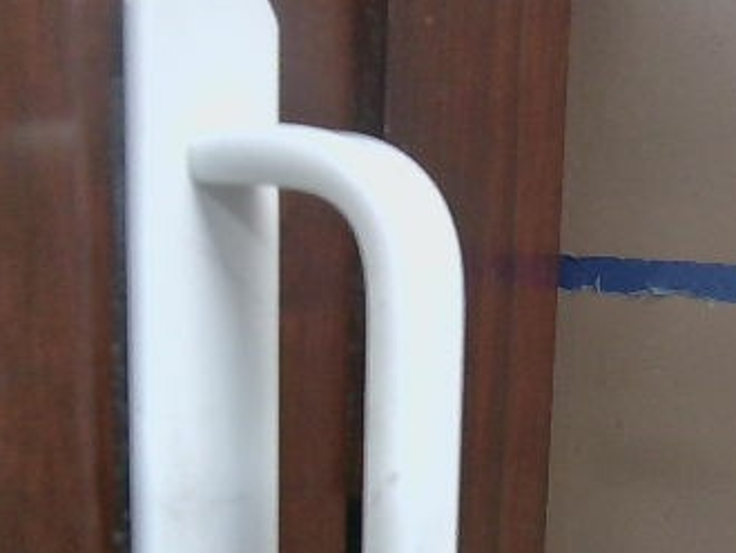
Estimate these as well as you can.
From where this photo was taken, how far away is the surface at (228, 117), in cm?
13.3 centimeters

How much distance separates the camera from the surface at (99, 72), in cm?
12.1 centimeters

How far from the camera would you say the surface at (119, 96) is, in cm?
12.4 centimeters

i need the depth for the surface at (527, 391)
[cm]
24.9 centimeters

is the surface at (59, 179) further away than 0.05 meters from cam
Yes

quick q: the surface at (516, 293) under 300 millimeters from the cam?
Yes

